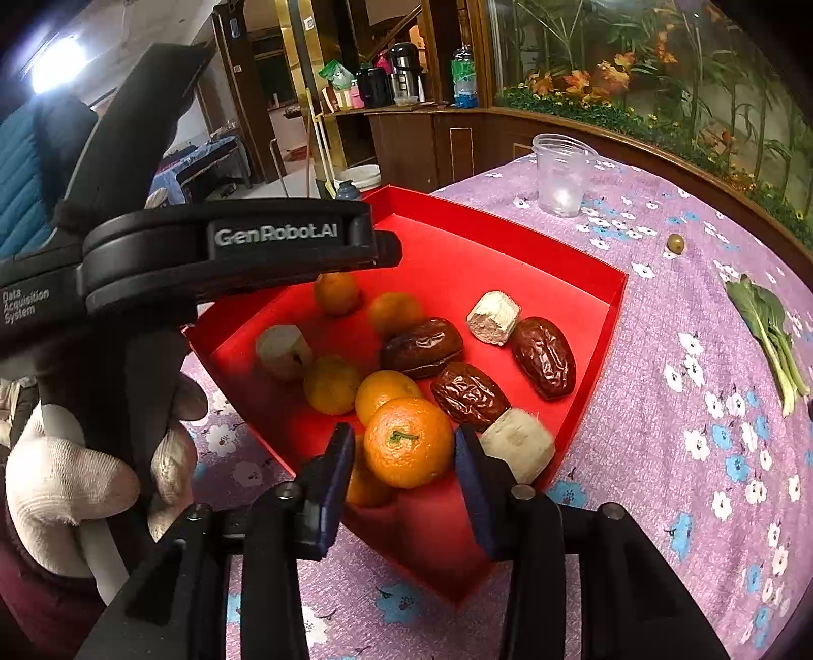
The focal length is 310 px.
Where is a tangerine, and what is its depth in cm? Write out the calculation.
Position in the image: (407, 436)
Opposite edges: (364, 443), (454, 443)
Size in the image = 454 − 364 = 90 px
Real size ≈ 3.4 cm
Depth = focal length × real size ÷ size in the image = 310 × 3.4 ÷ 90 = 11.7 cm
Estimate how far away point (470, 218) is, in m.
0.251
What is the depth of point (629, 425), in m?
0.150
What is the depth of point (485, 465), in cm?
9.2
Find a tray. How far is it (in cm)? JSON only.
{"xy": [467, 248], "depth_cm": 25.9}
